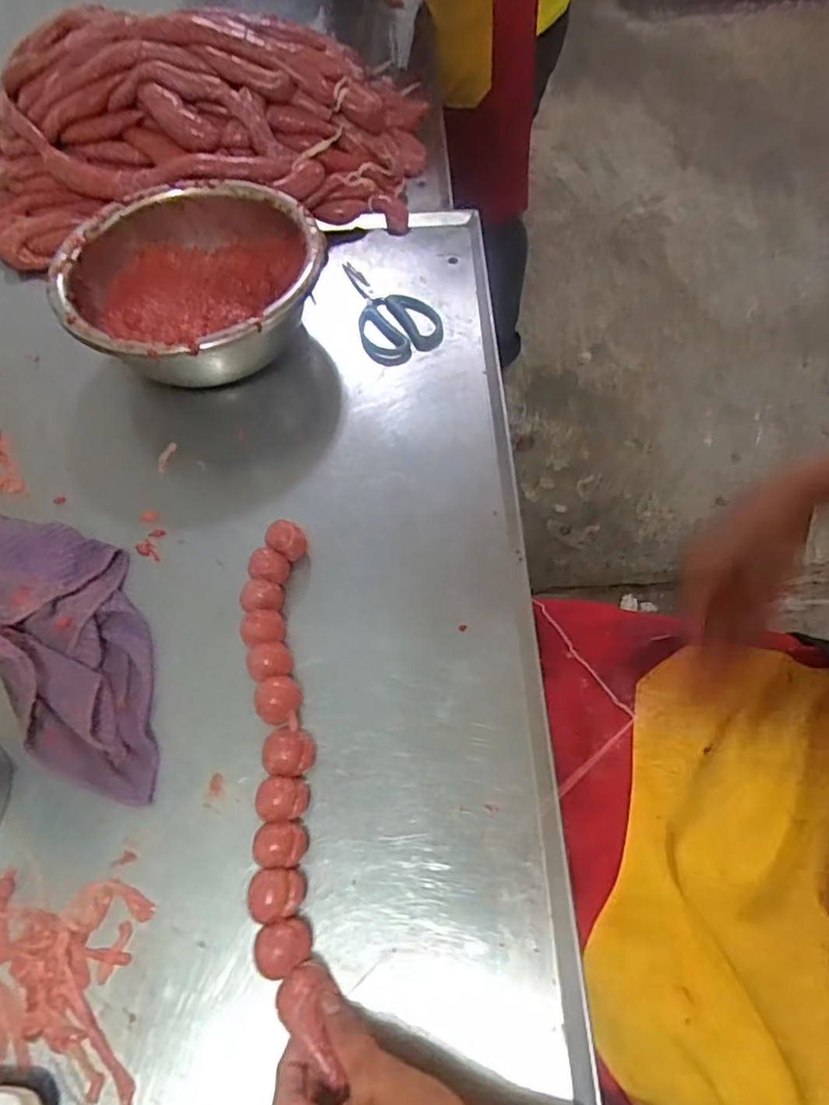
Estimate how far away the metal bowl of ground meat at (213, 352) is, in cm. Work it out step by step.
Edges: (48, 270), (323, 270)
True span ~ 32.0 cm
Span in the image = 323 - 48 = 275 px
Focal length ~ 600 px
Distance = focal length * true span / span in the image = 600 * 32.0 / 275 = 69.8 cm
